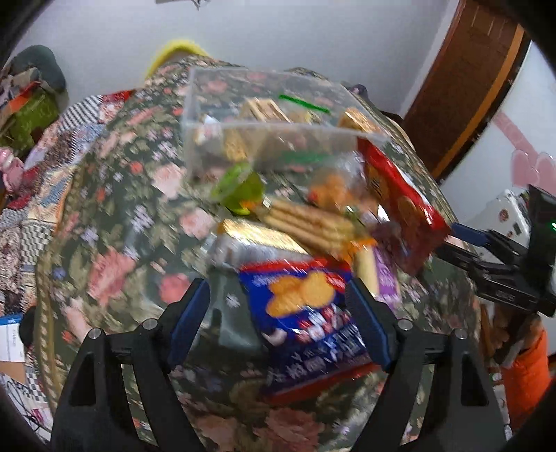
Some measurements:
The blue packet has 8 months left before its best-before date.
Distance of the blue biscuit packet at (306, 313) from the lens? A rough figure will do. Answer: It's roughly 12 cm from the lens.
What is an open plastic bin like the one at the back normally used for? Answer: Storing and carrying small items
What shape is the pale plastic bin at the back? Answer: The bin is rectangular with an open top.
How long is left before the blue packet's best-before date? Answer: 8 months
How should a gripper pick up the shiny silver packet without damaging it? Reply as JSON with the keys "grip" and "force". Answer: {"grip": "pinch it by an edge", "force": "gentle"}
